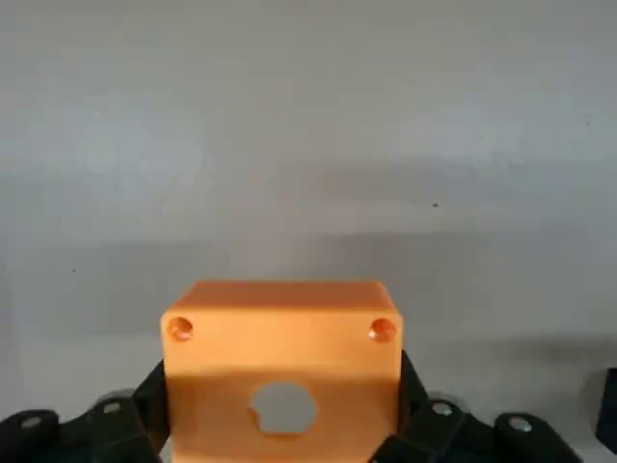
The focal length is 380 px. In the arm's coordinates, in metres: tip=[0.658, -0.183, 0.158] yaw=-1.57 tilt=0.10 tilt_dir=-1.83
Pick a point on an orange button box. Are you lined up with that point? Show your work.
Orange button box: pixel (283, 362)
Going straight down, the gripper lands at: (285, 268)
Offset right in the picture ≈ -0.003 m
Offset up in the picture ≈ 0.017 m (measured in the arm's xy plane; from this camera angle, the point appears below the landing spot)
Picture right, in the arm's axes = (cos(yaw), sin(yaw)) = (cos(-1.57), sin(-1.57)) = (0.001, -1.000)
Picture up, in the arm's axes = (-sin(yaw), cos(yaw)) = (1.000, 0.001)
Move = offset right × picture right + offset up × picture up = -0.003 × (0.001, -1.000) + 0.017 × (1.000, 0.001) = (0.017, 0.003) m
New position = tip + move = (0.658, -0.183) + (0.017, 0.003) = (0.675, -0.180) m
Distance to move = √(0.017² + 0.003²) = 0.017 m
Lined up (within 0.02 m)? 0.017 < 0.02, so yes
